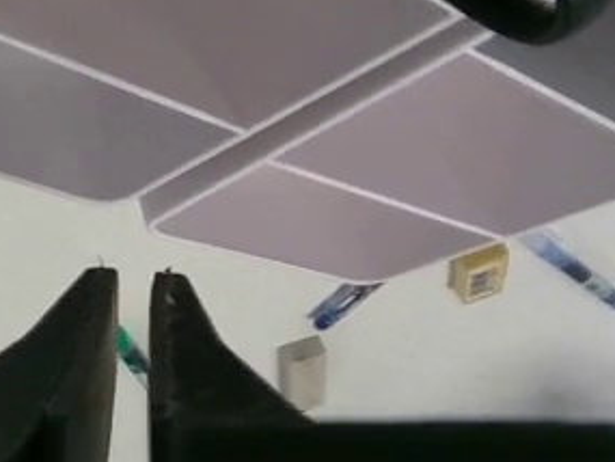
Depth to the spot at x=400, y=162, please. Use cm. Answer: 22.6 centimeters.
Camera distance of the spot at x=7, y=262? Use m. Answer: 0.319 meters.
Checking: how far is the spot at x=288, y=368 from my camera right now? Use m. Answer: 0.438 meters.
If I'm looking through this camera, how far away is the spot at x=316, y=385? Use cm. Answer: 45.9 centimeters.
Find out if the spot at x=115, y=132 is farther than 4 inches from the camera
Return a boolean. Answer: True
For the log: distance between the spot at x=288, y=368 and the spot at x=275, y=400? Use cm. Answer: 34.9 centimeters.
